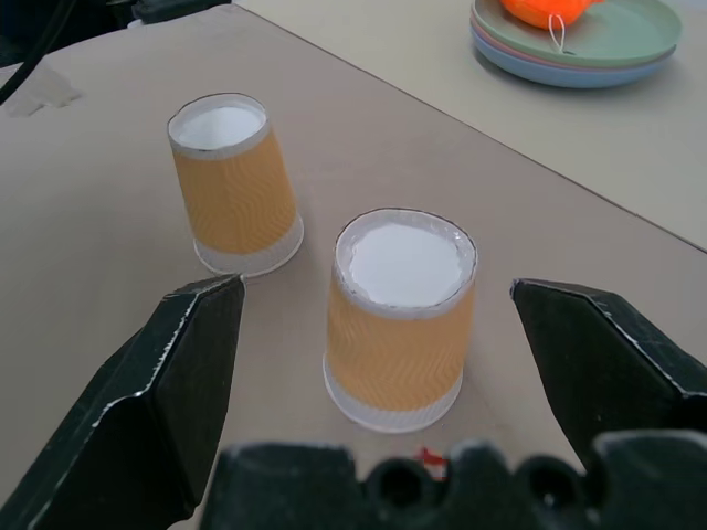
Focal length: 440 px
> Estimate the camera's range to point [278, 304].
24.9 centimeters
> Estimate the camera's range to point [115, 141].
35.7 centimeters
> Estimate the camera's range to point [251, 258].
25.3 centimeters
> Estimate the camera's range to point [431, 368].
17.2 centimeters
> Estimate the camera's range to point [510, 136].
35.5 centimeters
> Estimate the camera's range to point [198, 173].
21.5 centimeters
